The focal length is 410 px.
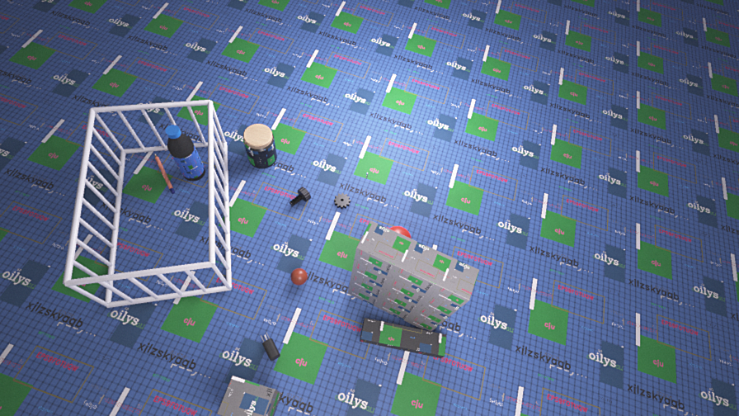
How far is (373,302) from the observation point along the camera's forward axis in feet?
3.112

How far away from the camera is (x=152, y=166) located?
42.62 inches

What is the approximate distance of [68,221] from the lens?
991 mm

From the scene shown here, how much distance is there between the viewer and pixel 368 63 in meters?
1.335

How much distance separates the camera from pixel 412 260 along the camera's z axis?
2.350ft

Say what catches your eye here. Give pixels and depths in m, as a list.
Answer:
- bottle (185,153): 0.972 m
- box (409,278): 0.730 m
- bolt (301,196): 1.058 m
- gear (341,198): 1.083 m

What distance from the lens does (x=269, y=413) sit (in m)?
0.768

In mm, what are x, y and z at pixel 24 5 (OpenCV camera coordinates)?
(-1099, -645, 1300)

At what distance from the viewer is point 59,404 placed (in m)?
0.817

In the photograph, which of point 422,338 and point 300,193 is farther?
point 300,193

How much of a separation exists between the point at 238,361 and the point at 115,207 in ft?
1.618

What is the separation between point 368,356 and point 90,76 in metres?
1.123

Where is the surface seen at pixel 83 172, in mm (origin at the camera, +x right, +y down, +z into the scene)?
(-603, -74, 861)

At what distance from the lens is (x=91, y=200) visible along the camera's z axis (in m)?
1.022

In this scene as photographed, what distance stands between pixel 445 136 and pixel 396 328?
1.966ft

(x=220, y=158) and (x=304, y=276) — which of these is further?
(x=220, y=158)

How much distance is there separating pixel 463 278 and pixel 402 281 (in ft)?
0.375

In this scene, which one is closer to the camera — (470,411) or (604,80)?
(470,411)
